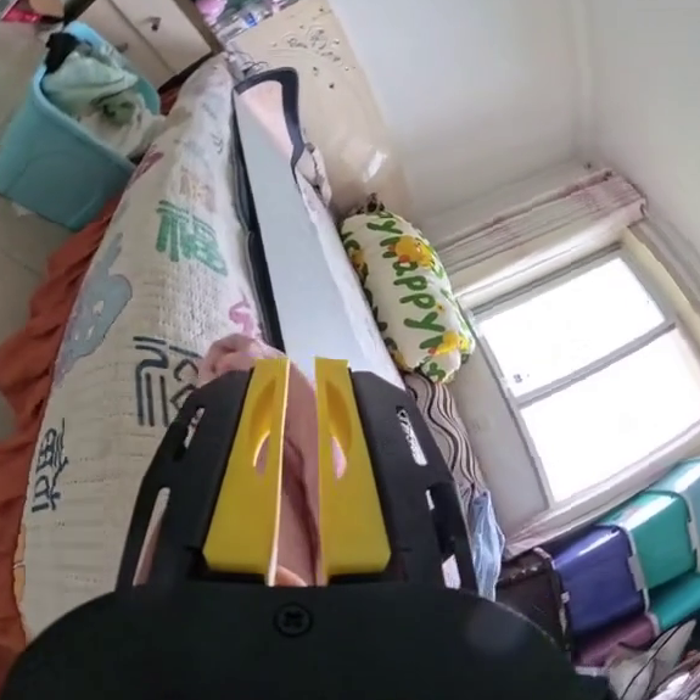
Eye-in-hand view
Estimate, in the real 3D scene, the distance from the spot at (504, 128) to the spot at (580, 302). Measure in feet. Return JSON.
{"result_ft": 5.1}

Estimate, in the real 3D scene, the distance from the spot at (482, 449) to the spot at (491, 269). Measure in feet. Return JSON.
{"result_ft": 4.4}

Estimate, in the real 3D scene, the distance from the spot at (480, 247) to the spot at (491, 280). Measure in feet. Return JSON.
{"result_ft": 1.0}

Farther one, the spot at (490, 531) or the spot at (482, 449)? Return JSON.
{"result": "spot at (482, 449)"}

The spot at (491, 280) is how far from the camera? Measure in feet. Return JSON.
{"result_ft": 8.3}

